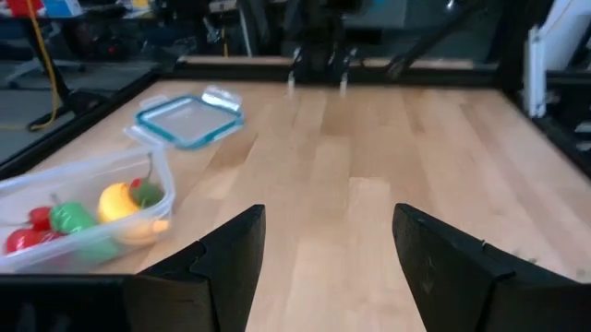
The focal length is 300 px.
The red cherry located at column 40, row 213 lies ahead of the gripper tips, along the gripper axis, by 167 mm.
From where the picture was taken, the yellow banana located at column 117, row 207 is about 289 mm away.
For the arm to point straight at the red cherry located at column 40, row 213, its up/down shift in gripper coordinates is 88 mm down.
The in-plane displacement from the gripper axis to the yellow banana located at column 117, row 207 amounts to 187 mm left and 78 mm down.
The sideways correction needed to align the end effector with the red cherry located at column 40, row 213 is 271 mm left.
